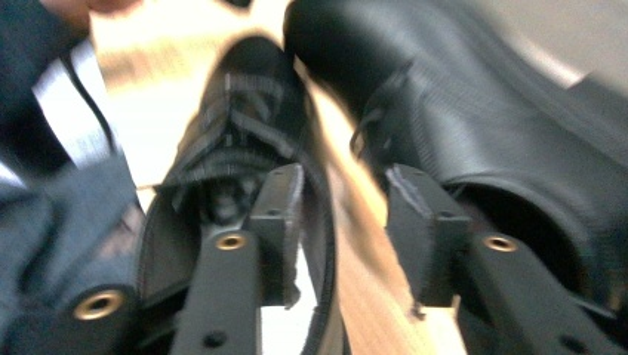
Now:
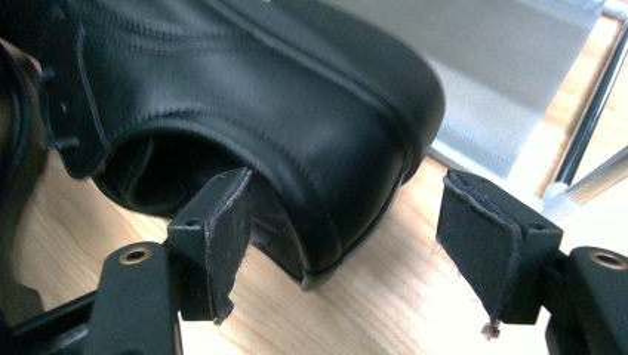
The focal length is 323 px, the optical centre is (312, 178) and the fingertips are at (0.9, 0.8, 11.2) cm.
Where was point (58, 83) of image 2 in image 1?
[386, 126]
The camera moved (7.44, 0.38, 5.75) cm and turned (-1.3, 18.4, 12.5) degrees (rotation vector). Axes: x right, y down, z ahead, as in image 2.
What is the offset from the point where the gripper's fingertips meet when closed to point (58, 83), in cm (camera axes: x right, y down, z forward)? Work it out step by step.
In image 1: (386, 126)
Lens distortion: small
With the camera's turn undone = (386, 126) rotated by (1.3, -18.4, -12.5) degrees = (268, 116)
Shift in x = 268 − 58 = 210 px
Pixels from centre = 268 − 312 = -44 px
Depth = (focal length × move right − pixels from centre × move ahead) ÷ shift = (323 × 7.44 − (-44) × 5.75) ÷ 210 = (2403.12 − (-253)) ÷ 210 = 2656.12 ÷ 210 = 12.6 cm
Right of the camera = (x − centre x) × depth ÷ focal length = (58 − 312) × 12.6 ÷ 323 = -9.9 cm
Down from the camera = (y − centre y) × depth ÷ focal length = (83 − 178) × 12.6 ÷ 323 = -3.7 cm
Offset = (right, down, depth) − fingertips = (-9.9, -3.7, 12.6) − (0.9, 0.8, 11.2) = (-10.8, -4.5, 1.4) cm
Between the fingers? no
